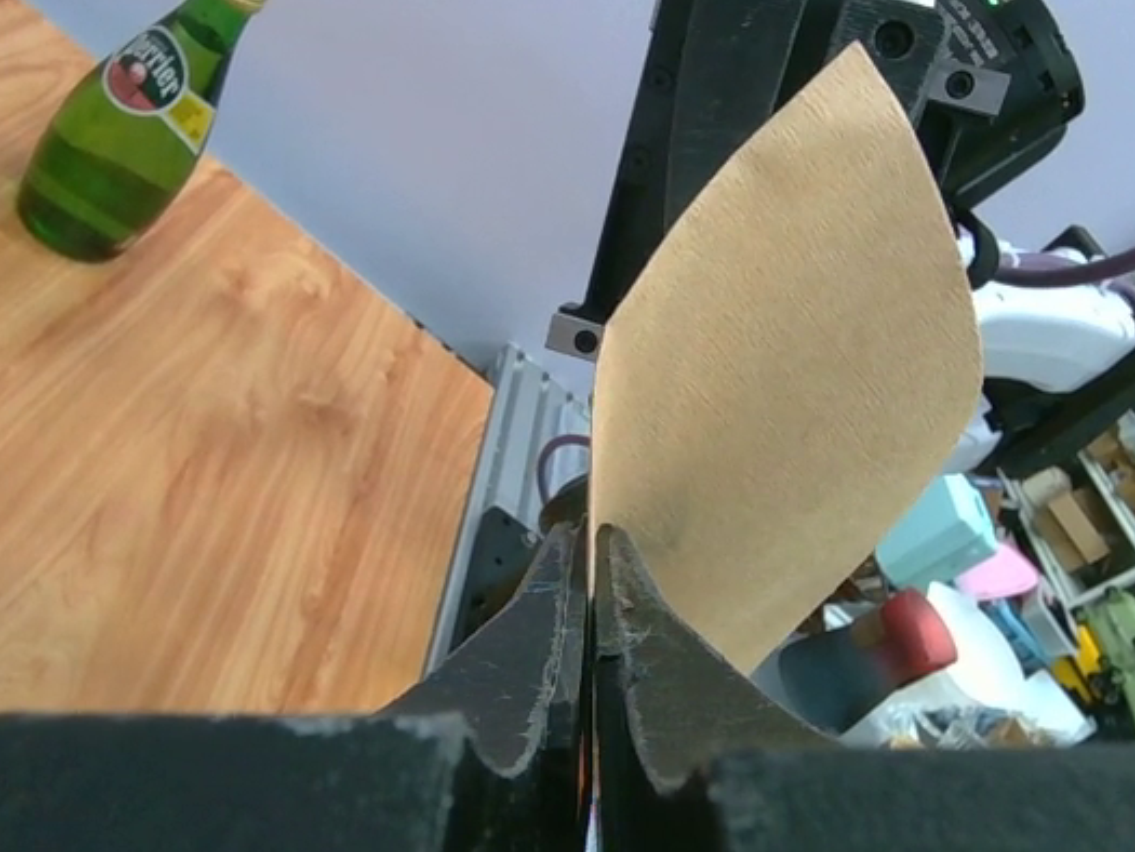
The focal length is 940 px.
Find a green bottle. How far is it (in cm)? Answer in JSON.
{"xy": [124, 141], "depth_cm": 46.4}
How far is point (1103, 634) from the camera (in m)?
3.851
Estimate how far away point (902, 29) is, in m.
0.188
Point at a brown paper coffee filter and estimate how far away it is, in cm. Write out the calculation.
Position in the image: (785, 390)
Opposite edges: (668, 235), (929, 481)
Size in pixels = sqrt((929 - 668)^2 + (481 - 235)^2) = 359 px
True size: about 5.1 cm
Distance = focal length * true size / size in pixels = 940 * 5.1 / 359 = 13.4 cm
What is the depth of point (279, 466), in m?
0.537
